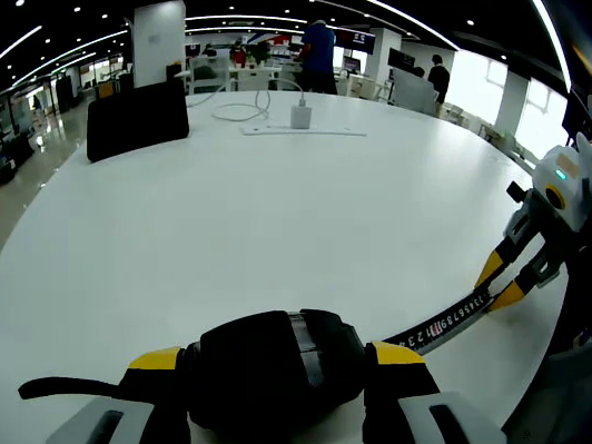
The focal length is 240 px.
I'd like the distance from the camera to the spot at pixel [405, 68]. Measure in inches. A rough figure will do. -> 128 in
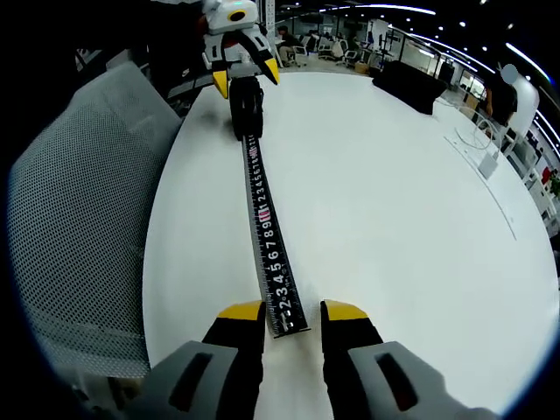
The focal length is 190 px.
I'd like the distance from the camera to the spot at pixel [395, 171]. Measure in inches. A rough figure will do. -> 8 in
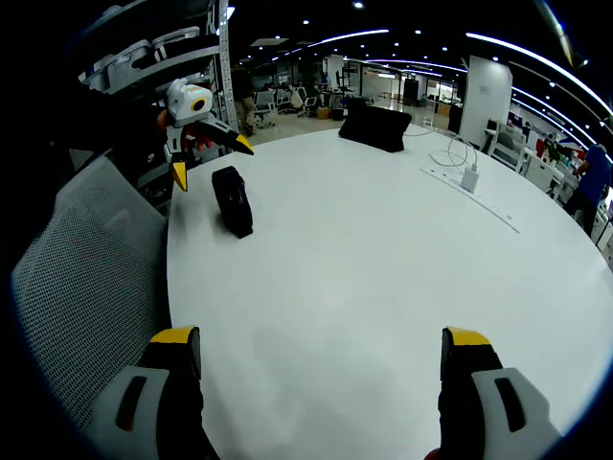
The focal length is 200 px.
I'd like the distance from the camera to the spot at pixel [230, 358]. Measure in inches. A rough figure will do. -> 6 in
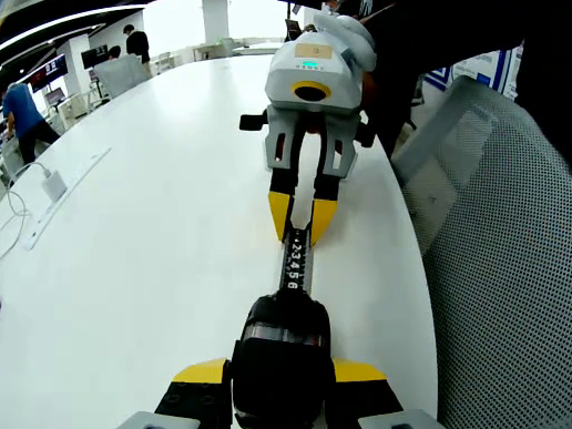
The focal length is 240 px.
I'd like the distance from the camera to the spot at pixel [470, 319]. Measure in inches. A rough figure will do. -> 6 in
